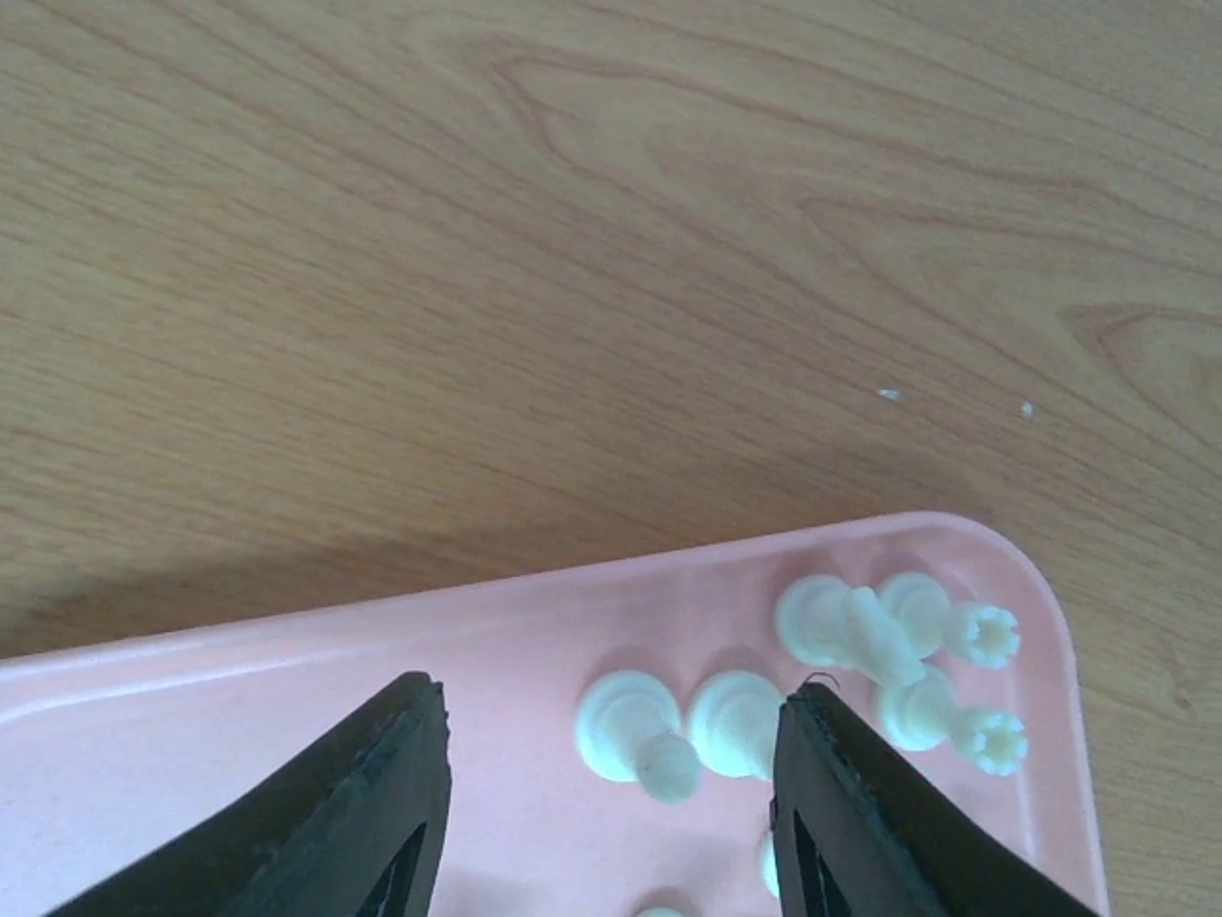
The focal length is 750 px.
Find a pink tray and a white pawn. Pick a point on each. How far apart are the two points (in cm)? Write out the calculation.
Pink tray: pixel (134, 736), depth ~ 12.2 cm
White pawn: pixel (631, 721), depth ~ 13.5 cm
Gap in the image plane ~ 8.2 cm
Depth gap = 13.5 - 12.2 = 1.3 cm
Distance = sqrt(gap in the image plane**2 + depth gap**2) = sqrt(8.2**2 + 1.3**2) = 8.3 cm
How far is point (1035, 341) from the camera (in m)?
0.17
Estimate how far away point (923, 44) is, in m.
0.17
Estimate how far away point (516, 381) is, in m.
0.14
